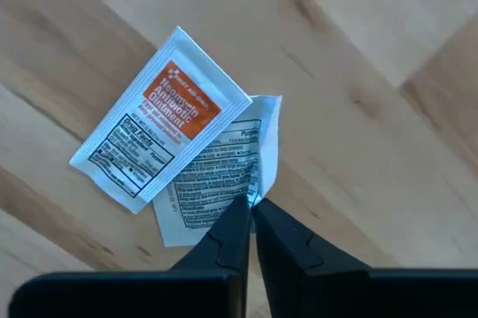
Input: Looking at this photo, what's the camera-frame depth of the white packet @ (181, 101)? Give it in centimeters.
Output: 10.4 cm
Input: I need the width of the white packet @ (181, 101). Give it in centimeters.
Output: 3.5 cm
